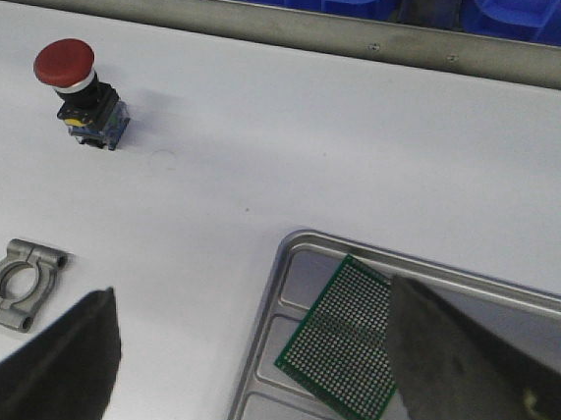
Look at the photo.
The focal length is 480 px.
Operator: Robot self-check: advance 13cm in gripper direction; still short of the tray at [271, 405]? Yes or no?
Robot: No
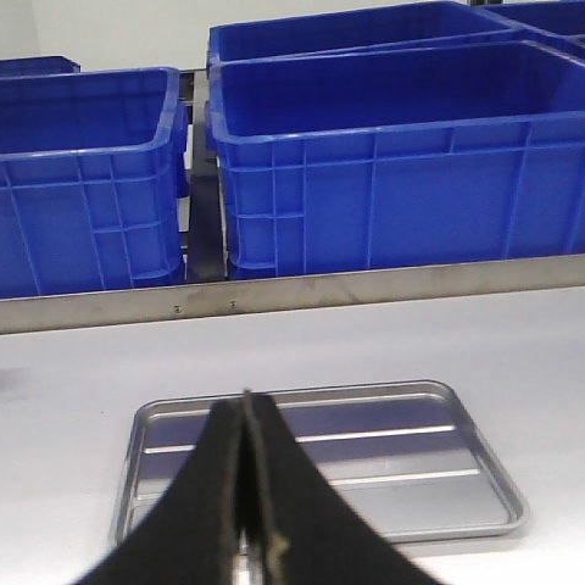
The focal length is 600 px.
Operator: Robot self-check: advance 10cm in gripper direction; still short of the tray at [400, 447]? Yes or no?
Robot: Yes
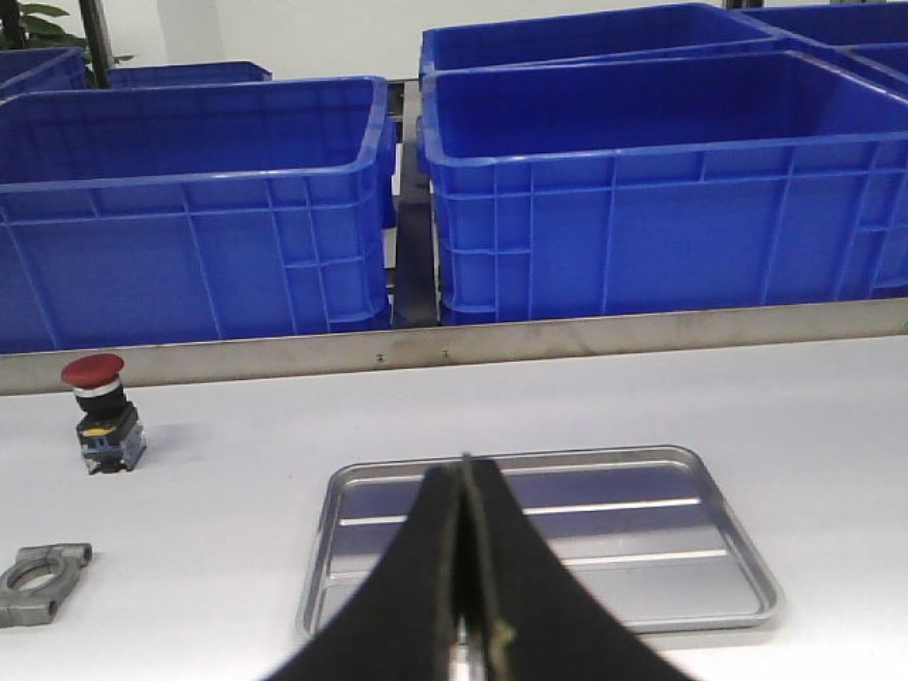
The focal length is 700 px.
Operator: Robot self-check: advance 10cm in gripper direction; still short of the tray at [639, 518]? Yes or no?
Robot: Yes
